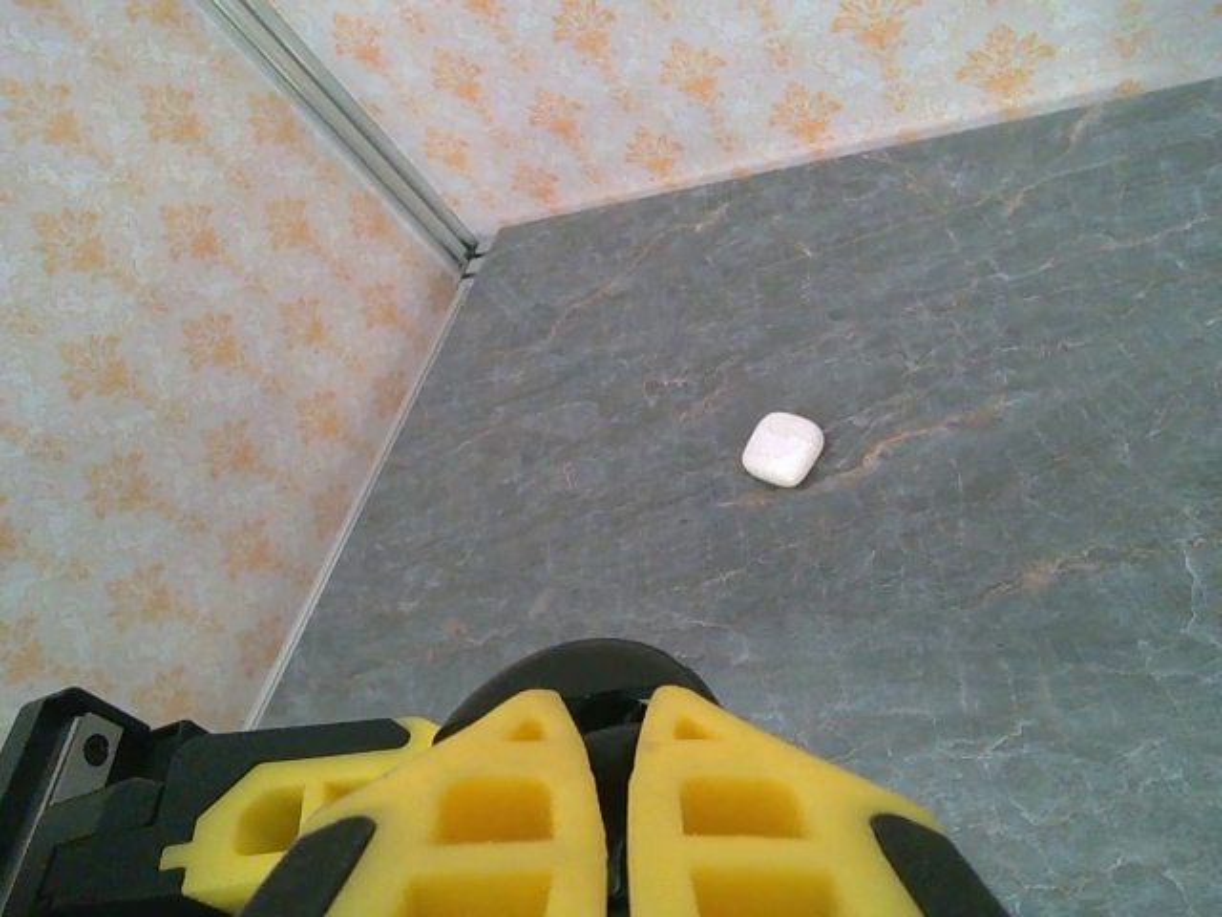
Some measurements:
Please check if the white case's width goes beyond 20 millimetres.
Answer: Yes
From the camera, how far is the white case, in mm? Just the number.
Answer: 459
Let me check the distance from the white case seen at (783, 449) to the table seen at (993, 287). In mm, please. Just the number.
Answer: 167
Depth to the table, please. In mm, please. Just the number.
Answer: 463
